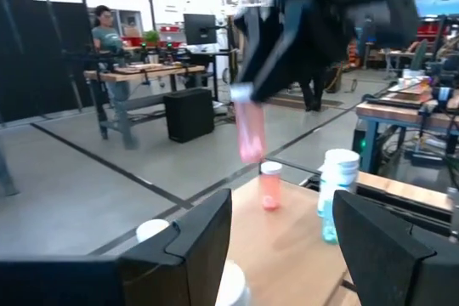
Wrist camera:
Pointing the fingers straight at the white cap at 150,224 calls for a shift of 4.3 inches left and 3.3 inches down.
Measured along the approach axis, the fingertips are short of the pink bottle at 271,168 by 9.2 inches.
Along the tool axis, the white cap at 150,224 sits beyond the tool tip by 4.3 inches.
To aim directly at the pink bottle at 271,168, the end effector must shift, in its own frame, down.
